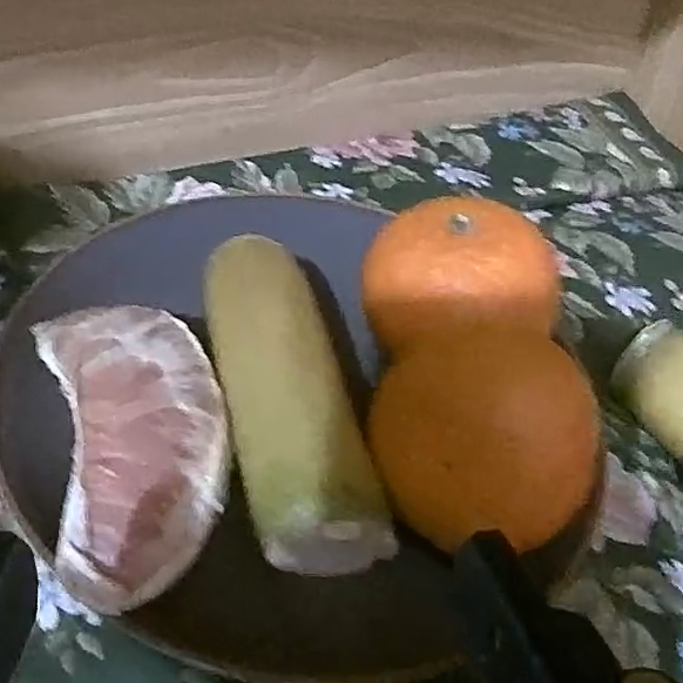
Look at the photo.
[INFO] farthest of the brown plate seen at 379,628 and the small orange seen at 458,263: The small orange.
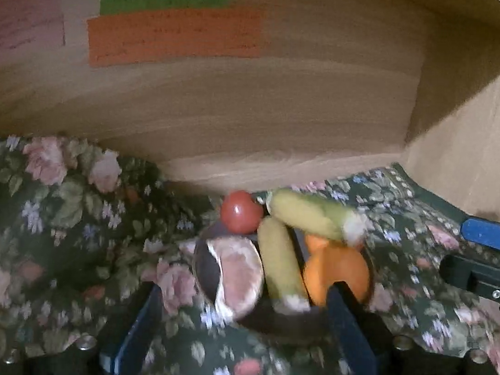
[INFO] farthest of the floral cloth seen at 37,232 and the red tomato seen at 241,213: The red tomato.
